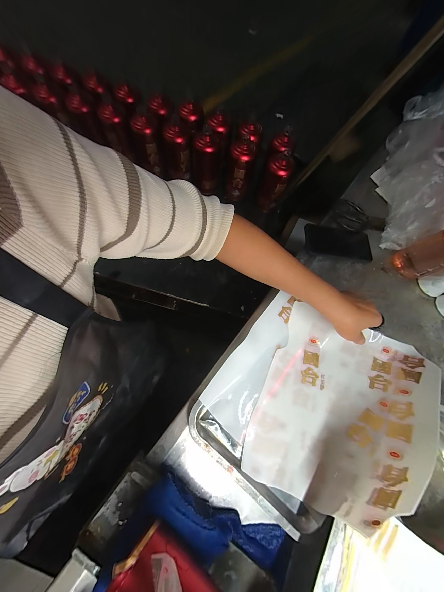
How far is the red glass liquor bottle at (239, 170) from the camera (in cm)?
61.1
